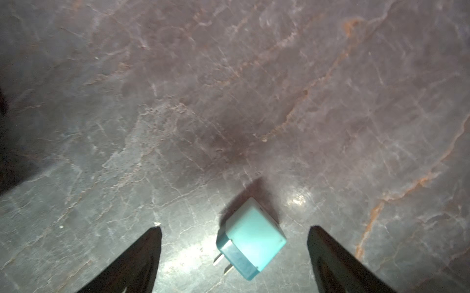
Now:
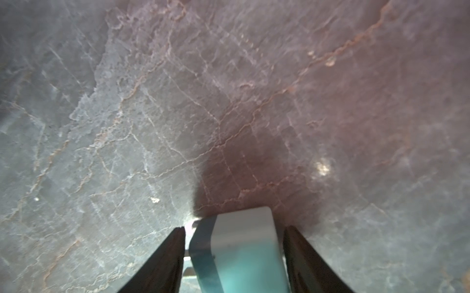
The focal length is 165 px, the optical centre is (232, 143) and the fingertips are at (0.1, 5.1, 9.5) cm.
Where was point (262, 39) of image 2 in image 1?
[228, 126]
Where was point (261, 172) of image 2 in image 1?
[229, 202]
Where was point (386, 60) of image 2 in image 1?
[292, 140]
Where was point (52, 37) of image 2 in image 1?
[100, 117]
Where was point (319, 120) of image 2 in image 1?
[261, 170]
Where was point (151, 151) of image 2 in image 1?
[157, 189]
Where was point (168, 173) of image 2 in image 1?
[168, 204]
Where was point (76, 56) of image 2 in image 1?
[114, 128]
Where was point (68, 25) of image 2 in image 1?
[112, 111]
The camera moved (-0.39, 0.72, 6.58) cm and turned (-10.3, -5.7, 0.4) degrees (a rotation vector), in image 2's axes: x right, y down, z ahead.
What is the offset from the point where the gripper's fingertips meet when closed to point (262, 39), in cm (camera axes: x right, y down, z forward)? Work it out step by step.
Match in image 1: (228, 126)
Lens distortion: small, but non-square pixels can throw off triangulation
Depth by eye ≈ 8.5 cm
Right of the camera ≈ 1.6 cm
Down from the camera ≈ -5.0 cm
Offset = (right, down, depth) − fingertips = (1.6, -5.0, 8.5) − (0.1, 5.1, 9.5) = (1.5, -10.1, -1.0) cm
Between the fingers? no
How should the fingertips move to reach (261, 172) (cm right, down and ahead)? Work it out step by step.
Match in image 1: (229, 202)
Lens distortion: small
With the camera's turn undone = (229, 202) rotated by (10.3, 5.7, -0.4) degrees = (246, 170)
Disparity in x = 246 − 261 = -15 px
Pixels from centre = 246 − 232 = 14 px
Depth = (focal length × move right − pixels from centre × move ahead) / disparity = (165 × (-0.39) − 14 × 6.58) / (-15) = (-64.35 − 92.12) / (-15) = -156.47 / (-15) = 10.4 cm
Right of the camera = (x − centre x) × depth / focal length = (261 − 232) × 10.4 / 165 = 1.8 cm
Down from the camera = (y − centre y) × depth / focal length = (172 − 143) × 10.4 / 165 = 1.8 cm
Offset = (right, down, depth) − fingertips = (1.8, 1.8, 10.4) − (0.1, 5.1, 9.5) = (1.7, -3.3, 0.9) cm
Between the fingers? no
